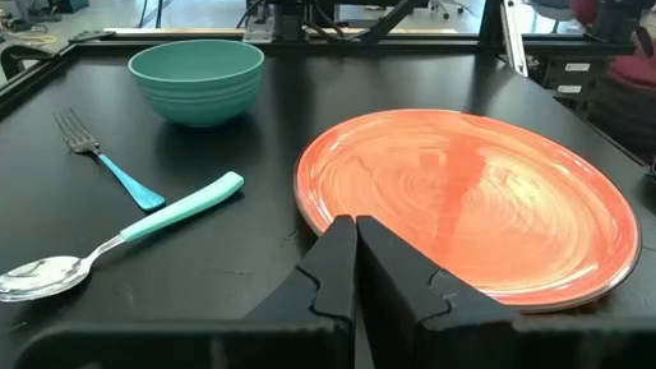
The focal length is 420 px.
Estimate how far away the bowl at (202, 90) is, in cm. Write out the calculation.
True span ≈ 12.7 cm
Edges: (138, 83), (259, 83)
Span in the image = 259 - 138 = 121 px
Distance = focal length · true span / span in the image = 420 · 12.7 / 121 = 44.1 cm
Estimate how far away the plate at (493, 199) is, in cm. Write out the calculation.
True span ≈ 26.6 cm
Edges: (313, 140), (634, 262)
Span in the image = √((634 - 313)² + (262 - 140)²) = 343 px
Distance = focal length · true span / span in the image = 420 · 26.6 / 343 = 32.6 cm
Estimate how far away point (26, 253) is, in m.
0.309
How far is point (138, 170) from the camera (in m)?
0.402
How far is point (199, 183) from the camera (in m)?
0.387
